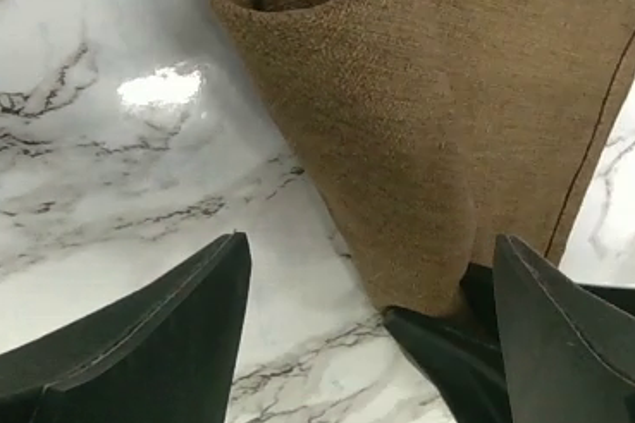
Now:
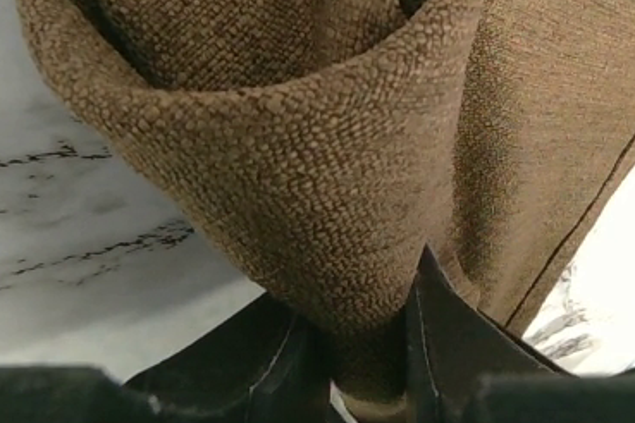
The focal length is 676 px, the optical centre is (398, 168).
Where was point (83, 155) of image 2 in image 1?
[153, 147]
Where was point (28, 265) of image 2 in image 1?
[123, 223]
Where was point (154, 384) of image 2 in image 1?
on the gripper
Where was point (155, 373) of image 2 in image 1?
on the gripper
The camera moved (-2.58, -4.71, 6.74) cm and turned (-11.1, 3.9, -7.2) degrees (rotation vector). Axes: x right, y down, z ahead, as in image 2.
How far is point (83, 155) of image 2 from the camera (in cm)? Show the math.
In image 1: (153, 147)
Lens distortion: small
With the camera's turn undone = (153, 147) rotated by (11.1, -3.9, 7.2) degrees = (105, -25)
Disparity in y = -25 - 155 = -180 px
Pixels from centre = -25 - 168 = -193 px
Depth = (focal length · move down - pixels from centre · move ahead) / disparity = (676 · (-4.71) - (-193) · 6.74) / (-180) = (-3183.96 - (-1300.82)) / (-180) = -1883.14 / (-180) = 10.5 cm
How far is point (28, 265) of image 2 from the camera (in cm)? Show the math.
In image 1: (123, 223)
Lens distortion: small
With the camera's turn undone = (123, 223) rotated by (11.1, -3.9, 7.2) degrees = (69, 52)
Disparity in y = 52 - 265 = -213 px
Pixels from centre = 52 - 168 = -116 px
Depth = (focal length · move down - pixels from centre · move ahead) / disparity = (676 · (-4.71) - (-116) · 6.74) / (-213) = (-3183.96 - (-781.84)) / (-213) = -2402.12 / (-213) = 11.3 cm
